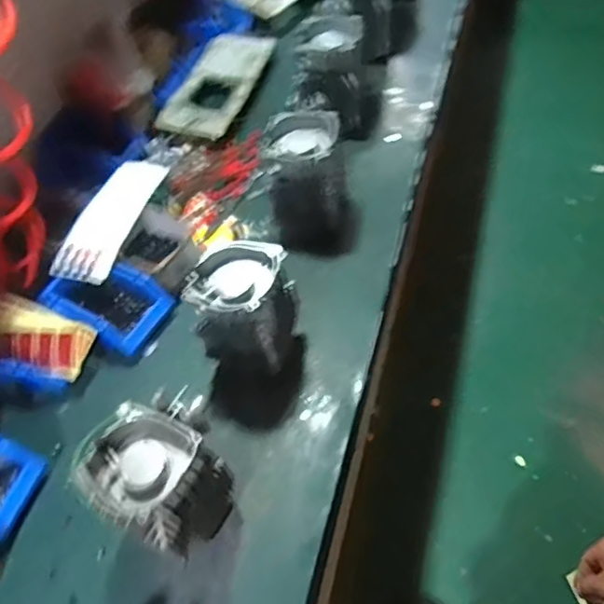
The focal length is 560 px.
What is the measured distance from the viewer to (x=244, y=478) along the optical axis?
804 mm

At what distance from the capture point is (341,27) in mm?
1081

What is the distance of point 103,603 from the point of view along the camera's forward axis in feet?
2.43

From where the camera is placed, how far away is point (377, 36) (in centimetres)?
127.8

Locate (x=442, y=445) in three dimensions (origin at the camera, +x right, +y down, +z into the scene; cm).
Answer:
(41.0, 41.8, 162.8)

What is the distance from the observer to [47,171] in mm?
1154

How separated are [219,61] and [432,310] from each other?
3.046 ft

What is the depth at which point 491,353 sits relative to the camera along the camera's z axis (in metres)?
1.72

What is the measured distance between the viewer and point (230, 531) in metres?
0.77

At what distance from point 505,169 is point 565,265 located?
0.42m

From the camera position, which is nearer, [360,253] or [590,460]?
[360,253]

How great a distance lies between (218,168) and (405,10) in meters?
0.71

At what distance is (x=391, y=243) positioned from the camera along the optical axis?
3.440 ft

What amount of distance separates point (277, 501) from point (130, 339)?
1.161 feet

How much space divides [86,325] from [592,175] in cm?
196.6

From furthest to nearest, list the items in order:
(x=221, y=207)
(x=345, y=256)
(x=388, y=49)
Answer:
(x=388, y=49)
(x=221, y=207)
(x=345, y=256)

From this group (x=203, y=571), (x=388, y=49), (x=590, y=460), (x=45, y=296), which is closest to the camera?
(x=203, y=571)

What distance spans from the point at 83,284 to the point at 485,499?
115.3cm

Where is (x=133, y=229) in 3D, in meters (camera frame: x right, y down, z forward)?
(-0.288, -0.124, 0.954)

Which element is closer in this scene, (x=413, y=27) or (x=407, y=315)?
(x=413, y=27)

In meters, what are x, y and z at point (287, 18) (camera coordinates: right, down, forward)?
(-0.037, -0.733, 1.439)

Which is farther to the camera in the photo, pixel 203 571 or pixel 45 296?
pixel 45 296

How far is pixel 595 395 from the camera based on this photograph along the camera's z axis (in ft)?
5.34
